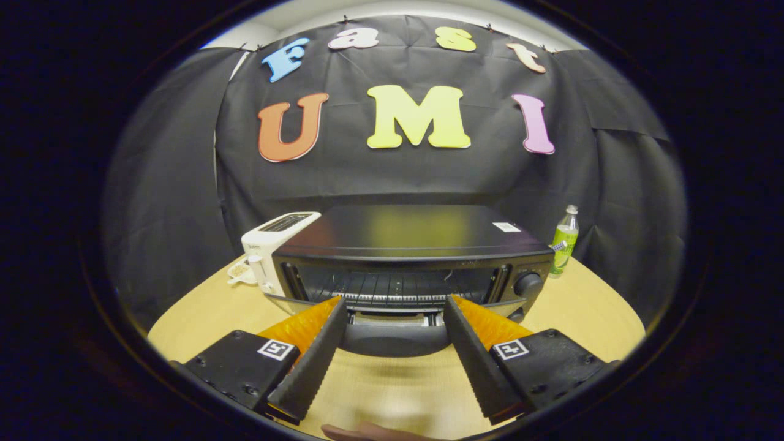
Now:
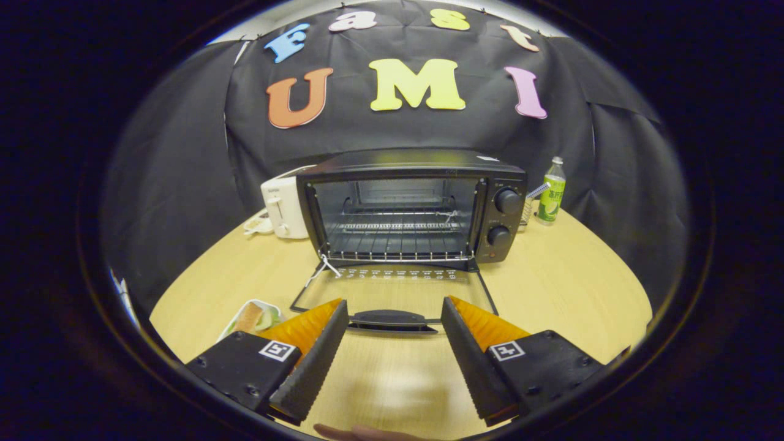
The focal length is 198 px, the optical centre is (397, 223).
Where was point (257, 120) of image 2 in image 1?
[247, 149]
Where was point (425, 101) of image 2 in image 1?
[427, 138]
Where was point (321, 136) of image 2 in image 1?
[313, 175]
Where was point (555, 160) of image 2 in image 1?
[569, 210]
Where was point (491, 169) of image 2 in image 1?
[514, 253]
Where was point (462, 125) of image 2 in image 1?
[466, 166]
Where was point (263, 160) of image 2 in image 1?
[251, 196]
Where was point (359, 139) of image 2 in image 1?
[353, 181]
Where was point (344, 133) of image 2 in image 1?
[337, 172]
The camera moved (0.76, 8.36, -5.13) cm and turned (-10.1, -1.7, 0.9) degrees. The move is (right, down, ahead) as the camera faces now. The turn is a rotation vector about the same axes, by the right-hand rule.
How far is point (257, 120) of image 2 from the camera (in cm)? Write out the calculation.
Same point in image 1: (247, 149)
Lens distortion: too large to triangulate
Depth ~ 59.2 cm
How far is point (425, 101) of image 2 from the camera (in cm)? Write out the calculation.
Same point in image 1: (427, 138)
Lens distortion: too large to triangulate
Depth ~ 58.2 cm
